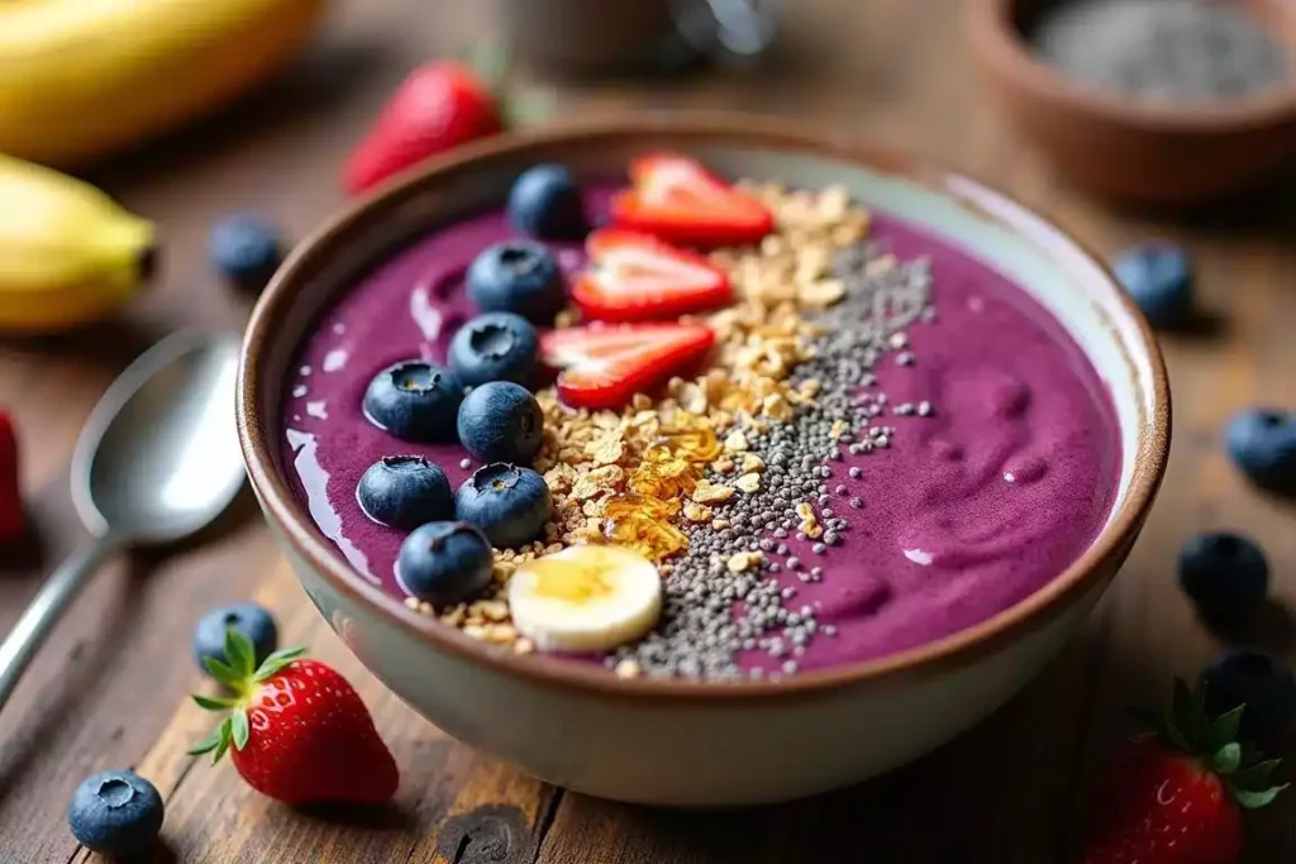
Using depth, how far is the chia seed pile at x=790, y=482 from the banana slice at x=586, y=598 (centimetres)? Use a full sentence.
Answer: The Euclidean distance from the chia seed pile at x=790, y=482 to the banana slice at x=586, y=598 measures 4.7 cm.
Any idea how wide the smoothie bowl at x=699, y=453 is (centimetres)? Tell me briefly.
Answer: The smoothie bowl at x=699, y=453 is approximately 15.5 cm in width.
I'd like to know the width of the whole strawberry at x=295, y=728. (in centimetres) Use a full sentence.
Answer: The true width of the whole strawberry at x=295, y=728 is 2.3 cm.
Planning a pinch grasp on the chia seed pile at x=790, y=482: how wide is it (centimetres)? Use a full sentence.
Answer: The true width of the chia seed pile at x=790, y=482 is 2.4 cm.
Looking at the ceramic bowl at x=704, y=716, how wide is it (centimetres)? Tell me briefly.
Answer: For the ceramic bowl at x=704, y=716, the width is 13.7 cm.
